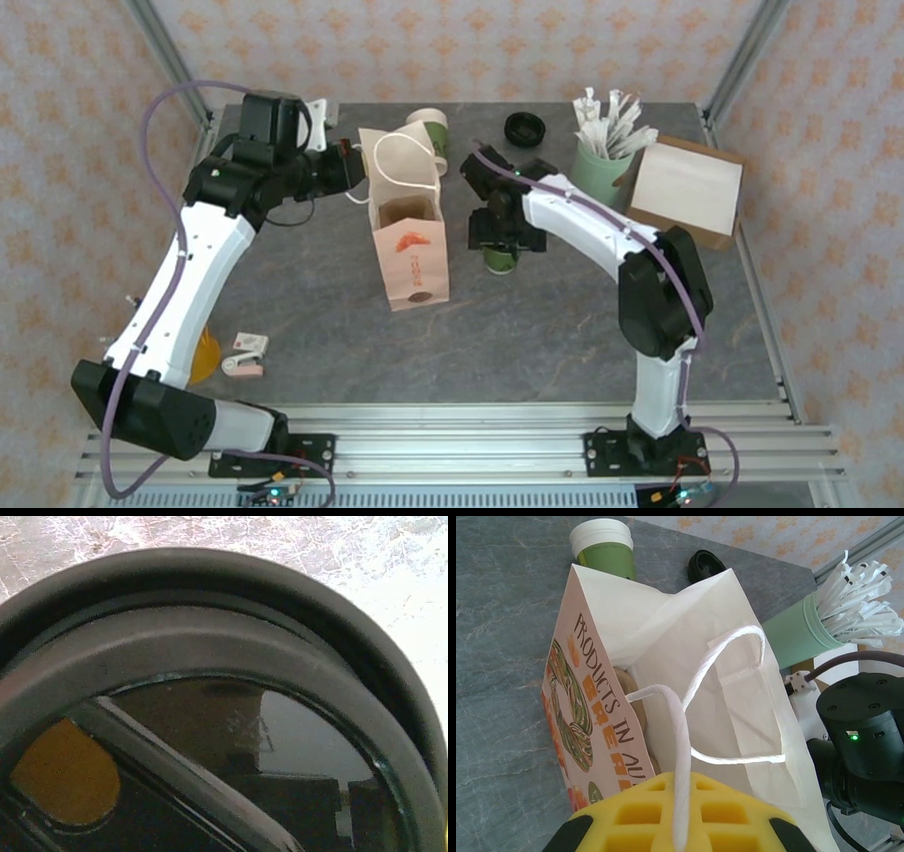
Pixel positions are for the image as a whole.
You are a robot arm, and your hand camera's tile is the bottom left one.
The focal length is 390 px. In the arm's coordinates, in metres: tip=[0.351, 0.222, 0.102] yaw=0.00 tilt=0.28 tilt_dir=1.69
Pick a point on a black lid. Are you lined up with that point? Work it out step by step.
Black lid: at (180, 723)
Spot straight below the gripper: (186, 806)
Offset right in the image ≈ 0.000 m
Offset up in the image ≈ 0.027 m
Image right, in the arm's axes = (cos(yaw), sin(yaw)) = (cos(0.00), sin(0.00)) = (1.000, 0.000)
Image up, in the arm's axes = (-sin(yaw), cos(yaw)) = (0.000, 1.000)
Move = offset right × image right + offset up × image up = 0.000 × (1.000, 0.000) + 0.027 × (0.000, 1.000) = (0.000, 0.027) m
Target = tip + move = (0.351, 0.222) + (0.000, 0.027) = (0.351, 0.249) m
Distance to move = √(0.000² + 0.027²) = 0.027 m
Lined up (within 0.02 m)? 0.027 ≥ 0.02, so no
